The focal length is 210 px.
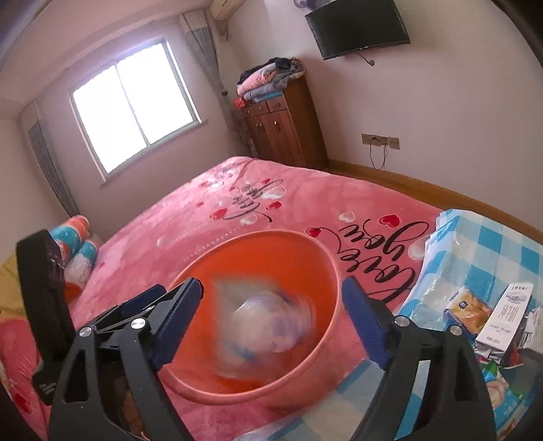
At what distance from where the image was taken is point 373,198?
0.610m

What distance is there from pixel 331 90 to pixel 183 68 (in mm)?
1830

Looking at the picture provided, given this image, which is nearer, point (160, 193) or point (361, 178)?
point (361, 178)

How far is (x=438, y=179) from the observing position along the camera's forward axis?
1.117 metres

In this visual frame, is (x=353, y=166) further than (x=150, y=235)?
Yes

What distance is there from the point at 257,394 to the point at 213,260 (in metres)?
0.197

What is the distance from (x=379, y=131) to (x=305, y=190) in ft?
3.477

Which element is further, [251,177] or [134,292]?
[251,177]

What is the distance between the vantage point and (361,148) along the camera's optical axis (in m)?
1.597

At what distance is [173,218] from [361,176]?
1.525 meters

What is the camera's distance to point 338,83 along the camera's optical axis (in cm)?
133.9

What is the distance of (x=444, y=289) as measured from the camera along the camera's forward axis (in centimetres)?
22.4

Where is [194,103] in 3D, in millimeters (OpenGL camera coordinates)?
(-970, 1494, -2132)

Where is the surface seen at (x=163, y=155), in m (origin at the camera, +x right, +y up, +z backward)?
(-1.325, 0.834, -2.164)

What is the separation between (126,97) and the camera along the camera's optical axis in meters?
1.699

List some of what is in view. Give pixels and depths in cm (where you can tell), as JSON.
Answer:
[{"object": "pink bedspread", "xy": [271, 217], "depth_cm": 72.2}, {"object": "white carton", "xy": [505, 315]}]

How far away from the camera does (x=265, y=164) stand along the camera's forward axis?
46.88 inches

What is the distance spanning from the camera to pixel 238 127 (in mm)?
2464
